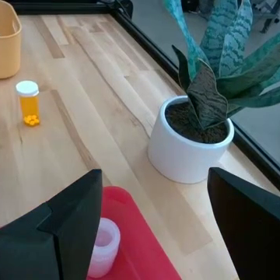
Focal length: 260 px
Q1. how much the gripper must go left-right, up-down and front-back for touching the red bin located at 138,226 in centimeters?
A1. 1.0 left / 9.2 down / 8.2 forward

Q2. Tool tip moves 30 centimetres along its heading. Still short of the orange-tinted bottle located at 28,103 afterwards? (yes/no)
A2. no

Q3. how much left or right till im lined up with the orange-tinted bottle located at 28,103
Give it in centimeters.
A3. 15.2 left

